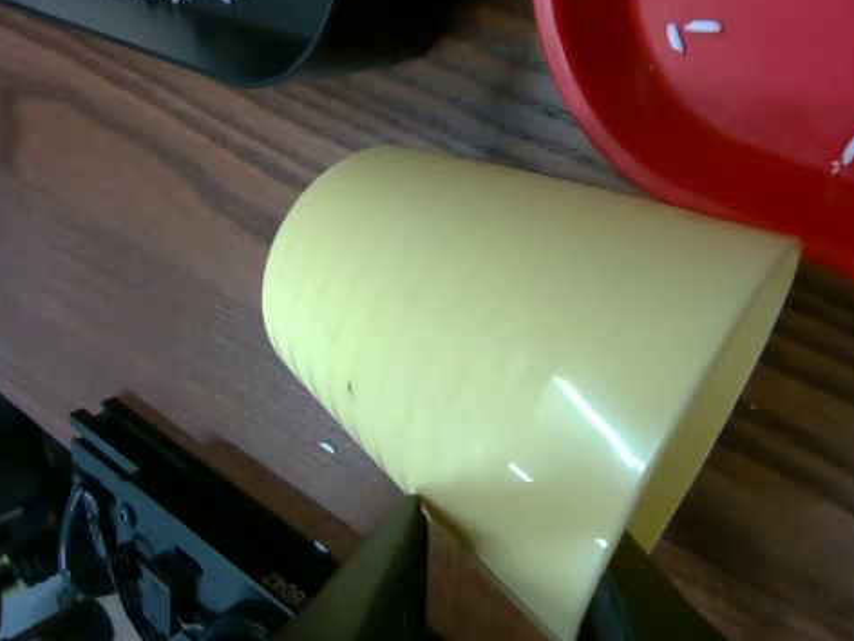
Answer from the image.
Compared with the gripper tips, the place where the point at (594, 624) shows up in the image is lower.
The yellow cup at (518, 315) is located 1.4 inches from the end effector's fingertips.
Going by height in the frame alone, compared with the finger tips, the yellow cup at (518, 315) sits higher.
